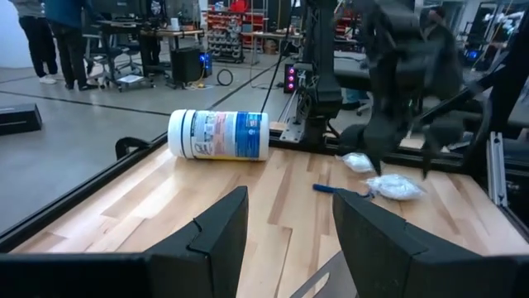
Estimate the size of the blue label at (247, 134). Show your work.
Real size ≈ 9.5 cm
Edges: (246, 157), (249, 112)
Size in the image = sqrt((249 - 246)^2 + (157 - 112)^2) = 45 px
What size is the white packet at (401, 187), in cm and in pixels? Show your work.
Real size ≈ 9.5 cm
Edges: (369, 187), (421, 187)
Size in the image = 421 - 369 = 52 px
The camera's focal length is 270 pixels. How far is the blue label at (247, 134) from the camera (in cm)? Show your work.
Distance = focal length * real size / size in the image = 270 * 9.5 / 45 = 57.0 cm
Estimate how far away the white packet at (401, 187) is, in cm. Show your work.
Distance = focal length * real size / size in the image = 270 * 9.5 / 52 = 49.3 cm
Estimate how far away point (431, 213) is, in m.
0.47
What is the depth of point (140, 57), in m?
4.21
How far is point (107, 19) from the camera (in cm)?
364.6
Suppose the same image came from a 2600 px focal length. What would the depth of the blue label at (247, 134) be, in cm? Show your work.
Distance = focal length * real size / size in the image = 2600 * 9.5 / 45 = 548.9 cm
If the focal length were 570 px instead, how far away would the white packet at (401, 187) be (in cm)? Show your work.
Distance = focal length * real size / size in the image = 570 * 9.5 / 52 = 104.1 cm
